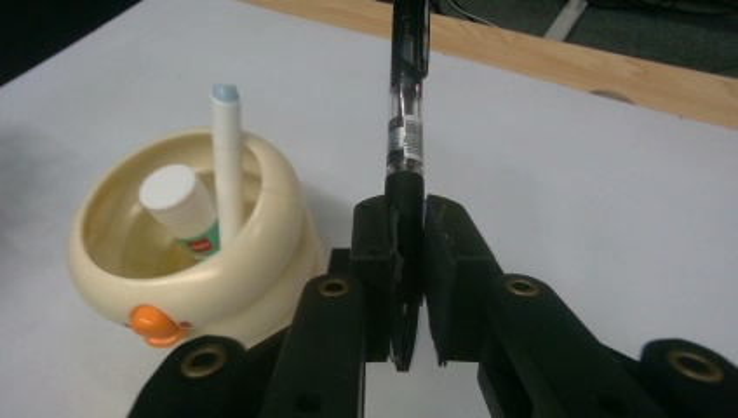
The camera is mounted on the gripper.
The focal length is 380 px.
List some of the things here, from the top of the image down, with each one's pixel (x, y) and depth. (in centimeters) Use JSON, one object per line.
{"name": "white marker", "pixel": [227, 131], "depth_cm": 16.6}
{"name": "white glue stick", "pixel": [174, 194], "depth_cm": 16.3}
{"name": "cream plastic pen holder", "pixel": [127, 267], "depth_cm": 17.3}

